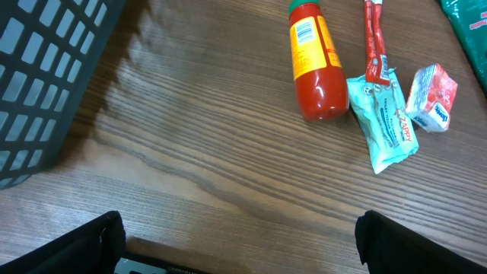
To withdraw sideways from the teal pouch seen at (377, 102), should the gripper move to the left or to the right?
Left
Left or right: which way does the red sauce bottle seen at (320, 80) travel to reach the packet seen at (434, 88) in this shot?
Right
